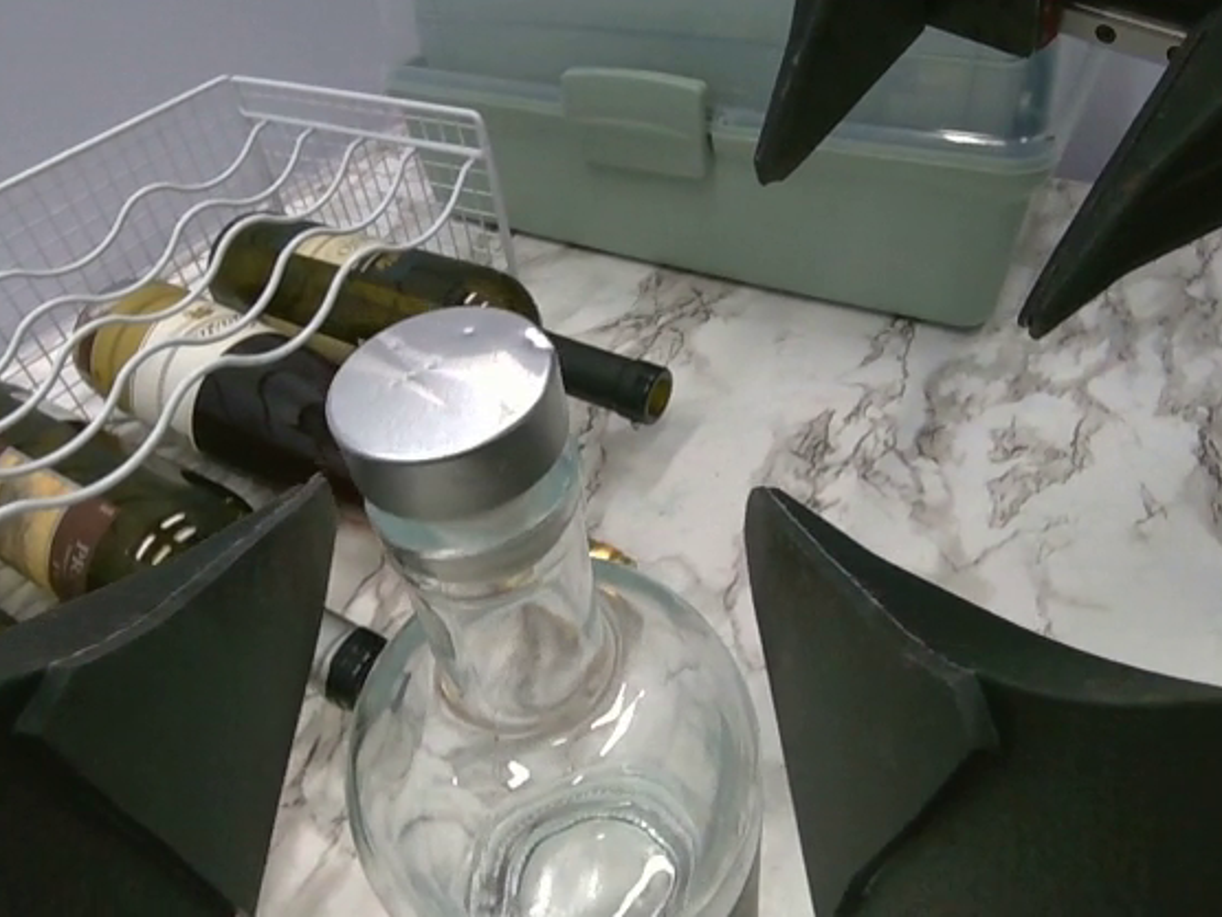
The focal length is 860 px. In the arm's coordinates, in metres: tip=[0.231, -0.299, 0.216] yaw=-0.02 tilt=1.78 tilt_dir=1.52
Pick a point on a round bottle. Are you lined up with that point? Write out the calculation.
Round bottle: pixel (557, 735)
Spot straight below the gripper: (537, 509)
Error right in the image ~ -0.002 m
Error up in the image ~ -0.020 m
Image right, in the arm's axes = (cos(yaw), sin(yaw)) = (cos(-0.02), sin(-0.02)) = (1.000, -0.020)
Image up, in the arm's axes = (-sin(yaw), cos(yaw)) = (0.020, 1.000)
Move = error right * image right + error up * image up = -0.002 * (1.000, -0.020) + (-0.020) * (0.020, 1.000) = (-0.002, -0.020) m
Target = tip + move = (0.231, -0.299) + (-0.002, -0.020) = (0.229, -0.319) m
Length of the move = sqrt((-0.002)**2 + (-0.020)**2) = 0.02010 m
Lined up (within 0.02 m)? 0.02010 >= 0.02, so no
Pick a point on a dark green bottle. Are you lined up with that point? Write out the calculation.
Dark green bottle: pixel (401, 284)
Spot straight below the gripper: (537, 509)
Error right in the image ~ -0.101 m
Error up in the image ~ 0.290 m
Image right, in the arm's axes = (cos(yaw), sin(yaw)) = (cos(-0.02), sin(-0.02)) = (1.000, -0.020)
Image up, in the arm's axes = (-sin(yaw), cos(yaw)) = (0.020, 1.000)
Move = error right * image right + error up * image up = -0.101 * (1.000, -0.020) + 0.290 * (0.020, 1.000) = (-0.095, 0.292) m
Target = tip + move = (0.231, -0.299) + (-0.095, 0.292) = (0.136, -0.007) m
Length of the move = sqrt((-0.095)**2 + 0.292**2) = 0.307 m
Lined up (within 0.02 m)? 0.307 >= 0.02, so no
